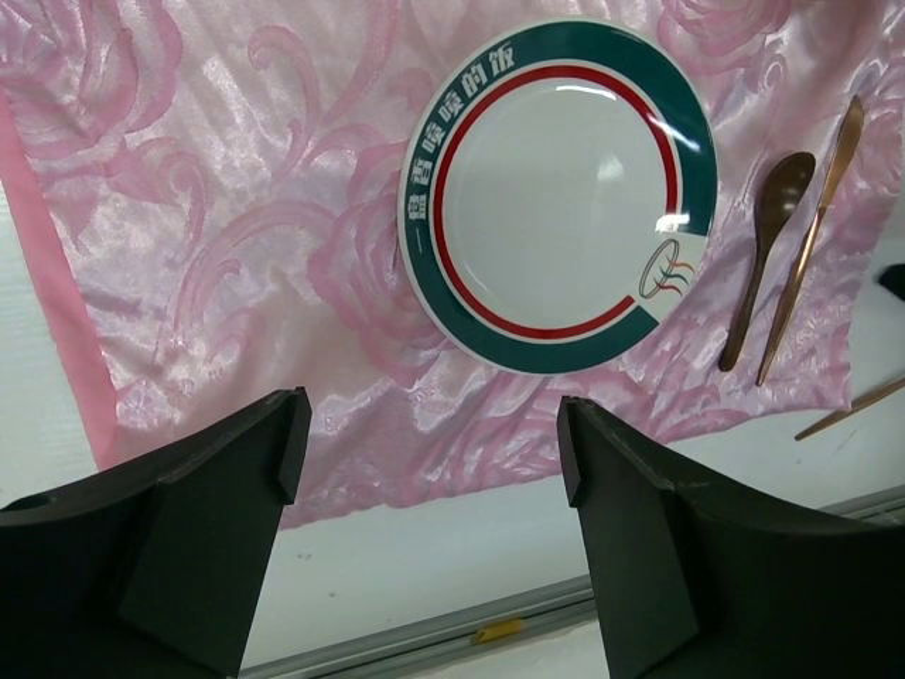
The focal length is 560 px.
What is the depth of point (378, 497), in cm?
36.1
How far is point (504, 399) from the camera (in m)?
0.36
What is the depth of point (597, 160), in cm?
32.7
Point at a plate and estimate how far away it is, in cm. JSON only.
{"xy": [557, 187], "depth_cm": 32.6}
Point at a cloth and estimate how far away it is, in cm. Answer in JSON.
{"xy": [200, 169], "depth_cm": 27.0}
